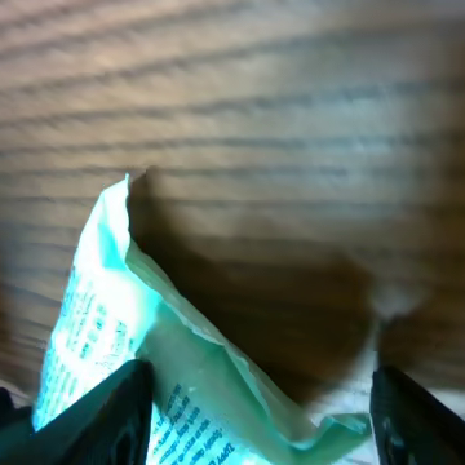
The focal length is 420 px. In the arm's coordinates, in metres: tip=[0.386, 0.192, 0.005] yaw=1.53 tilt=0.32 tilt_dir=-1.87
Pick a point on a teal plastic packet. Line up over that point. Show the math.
Teal plastic packet: at (227, 420)
Where the gripper would land: (265, 384)
Offset right in the image ≈ -0.005 m
Offset up in the image ≈ -0.002 m
Image right, in the arm's axes = (cos(yaw), sin(yaw)) = (cos(1.53), sin(1.53)) = (0.041, 0.999)
Image up, in the arm's axes = (-sin(yaw), cos(yaw)) = (-0.999, 0.041)
Move = offset right · image right + offset up · image up = -0.005 · (0.041, 0.999) + (-0.002) · (-0.999, 0.041) = (0.002, -0.005) m
New position = tip + move = (0.386, 0.192) + (0.002, -0.005) = (0.388, 0.187) m
Length of the move = √(0.002² + (-0.005)²) = 0.005 m
Lined up before moving (within 0.02 m)? 0.005 < 0.02, so yes
